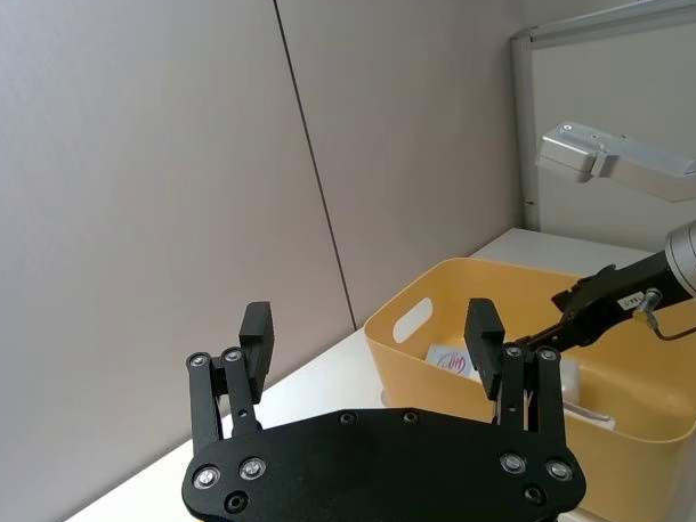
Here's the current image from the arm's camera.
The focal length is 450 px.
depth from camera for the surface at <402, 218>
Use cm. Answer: 72 cm
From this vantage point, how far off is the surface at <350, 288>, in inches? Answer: 27 in
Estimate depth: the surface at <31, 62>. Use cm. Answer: 37 cm
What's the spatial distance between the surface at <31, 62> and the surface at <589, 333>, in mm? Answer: 511 mm
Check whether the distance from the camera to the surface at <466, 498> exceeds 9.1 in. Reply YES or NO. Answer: NO
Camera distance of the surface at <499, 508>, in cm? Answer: 10 cm
